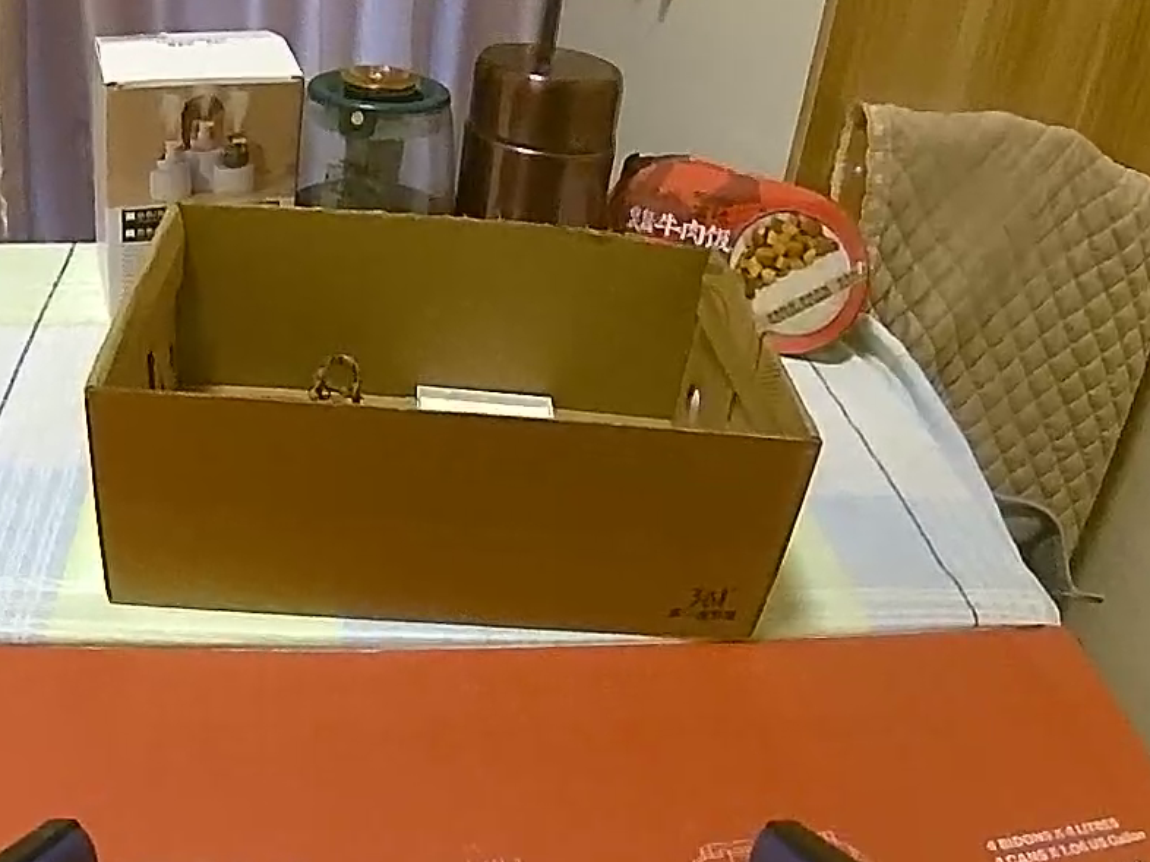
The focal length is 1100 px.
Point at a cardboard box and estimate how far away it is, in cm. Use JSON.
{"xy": [643, 505], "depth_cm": 50.1}
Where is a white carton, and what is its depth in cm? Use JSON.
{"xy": [196, 116], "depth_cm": 65.7}
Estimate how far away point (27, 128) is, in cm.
146.8
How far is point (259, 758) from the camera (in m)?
0.477
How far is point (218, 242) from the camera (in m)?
0.627
